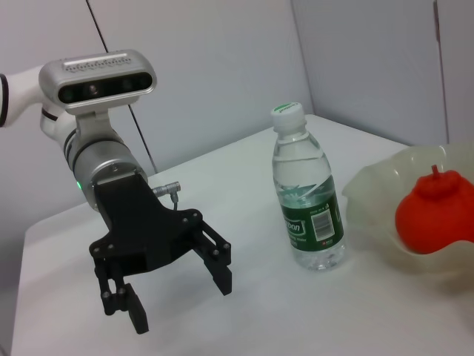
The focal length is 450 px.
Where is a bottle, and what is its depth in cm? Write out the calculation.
Location: (307, 200)
Endpoints: (284, 103), (325, 268)
Span in the image = √((325 − 284)² + (268 − 103)²) = 170 px
Physical span ≈ 18.2 cm
Distance = focal length × physical span ÷ span in the image = 450 × 18.2 ÷ 170 = 48.2 cm
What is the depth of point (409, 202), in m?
0.458
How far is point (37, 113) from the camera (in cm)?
78.6
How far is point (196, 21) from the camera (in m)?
0.831
